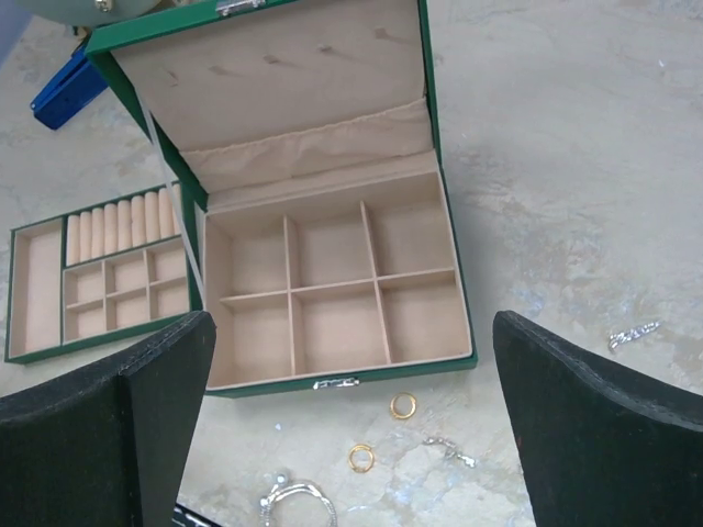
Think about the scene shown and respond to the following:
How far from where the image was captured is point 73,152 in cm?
59.5

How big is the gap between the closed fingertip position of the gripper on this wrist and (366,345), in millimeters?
295

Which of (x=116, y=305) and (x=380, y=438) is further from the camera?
(x=116, y=305)

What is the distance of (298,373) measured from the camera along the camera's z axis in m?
0.418

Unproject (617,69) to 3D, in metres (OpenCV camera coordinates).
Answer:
(0.271, -0.197, 0.480)

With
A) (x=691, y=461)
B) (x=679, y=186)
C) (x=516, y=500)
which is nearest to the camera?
(x=691, y=461)

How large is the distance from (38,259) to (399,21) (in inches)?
19.00

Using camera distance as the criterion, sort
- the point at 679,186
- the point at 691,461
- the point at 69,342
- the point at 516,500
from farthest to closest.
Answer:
the point at 69,342 → the point at 679,186 → the point at 516,500 → the point at 691,461

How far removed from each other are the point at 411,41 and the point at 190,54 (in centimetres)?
15.8

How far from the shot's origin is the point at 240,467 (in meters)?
0.433

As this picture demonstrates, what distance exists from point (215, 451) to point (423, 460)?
19.2 centimetres

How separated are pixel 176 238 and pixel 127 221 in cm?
7.4

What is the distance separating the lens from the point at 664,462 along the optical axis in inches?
2.57

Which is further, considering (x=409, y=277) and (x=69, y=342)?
(x=69, y=342)

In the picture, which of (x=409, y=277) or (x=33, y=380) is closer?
(x=409, y=277)

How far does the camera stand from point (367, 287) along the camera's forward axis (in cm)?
43.7

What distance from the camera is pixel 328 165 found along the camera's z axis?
43.2 centimetres

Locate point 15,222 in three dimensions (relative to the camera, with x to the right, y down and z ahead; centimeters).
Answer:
(-40.8, -5.0, 57.9)

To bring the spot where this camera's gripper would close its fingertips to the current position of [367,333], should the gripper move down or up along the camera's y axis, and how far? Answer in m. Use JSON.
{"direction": "down", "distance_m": 0.047}

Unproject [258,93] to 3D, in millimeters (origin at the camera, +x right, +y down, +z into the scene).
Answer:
(-72, -132, 373)

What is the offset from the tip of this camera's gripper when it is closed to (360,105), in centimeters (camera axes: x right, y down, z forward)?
(0.7, -14.5, 23.8)

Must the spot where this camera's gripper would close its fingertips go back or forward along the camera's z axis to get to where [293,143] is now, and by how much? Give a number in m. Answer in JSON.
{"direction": "forward", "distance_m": 0.260}

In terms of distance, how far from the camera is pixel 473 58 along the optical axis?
20.41 inches

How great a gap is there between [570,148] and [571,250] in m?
0.106

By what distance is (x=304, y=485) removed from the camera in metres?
0.416

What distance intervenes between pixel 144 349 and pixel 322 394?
34.7 centimetres

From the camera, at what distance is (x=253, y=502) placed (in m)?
0.421
